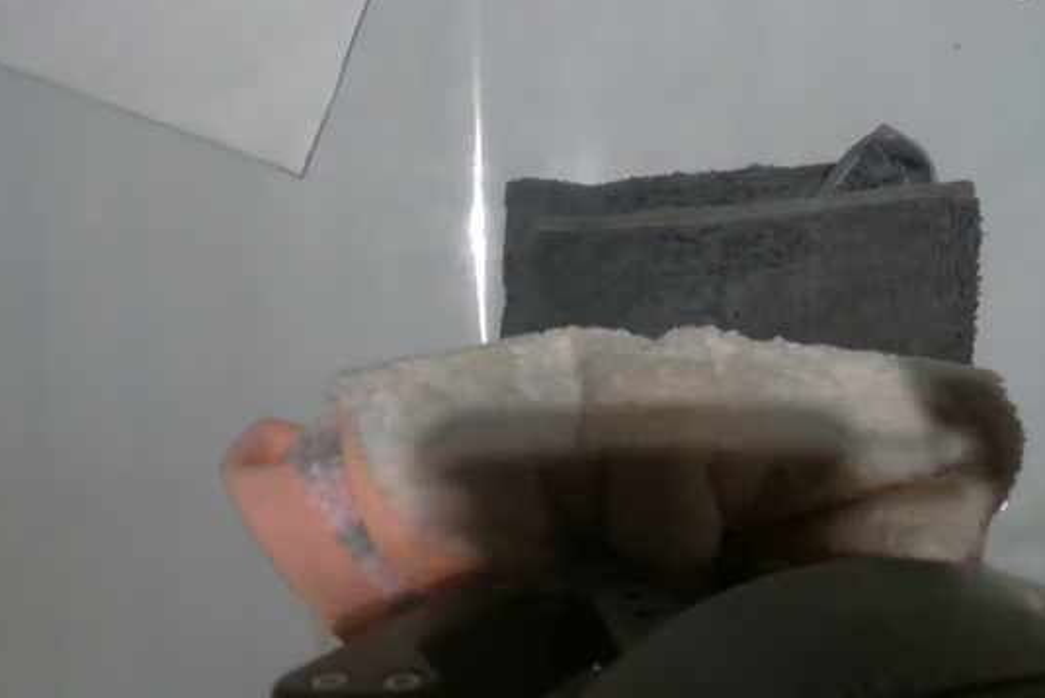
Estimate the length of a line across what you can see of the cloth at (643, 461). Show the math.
Physical span ≈ 13.7 cm
Endpoints: (238, 501), (1020, 424)
Span in pixels = sqrt((1020 - 238)^2 + (501 - 424)^2) = 786 px
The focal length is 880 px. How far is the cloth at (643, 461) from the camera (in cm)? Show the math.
Depth = focal length * physical span / span in pixels = 880 * 13.7 / 786 = 15.3 cm
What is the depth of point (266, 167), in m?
0.382
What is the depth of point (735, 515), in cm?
15.2
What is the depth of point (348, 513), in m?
0.156
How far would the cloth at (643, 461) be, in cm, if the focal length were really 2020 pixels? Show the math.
Depth = focal length * physical span / span in pixels = 2020 * 13.7 / 786 = 35.2 cm
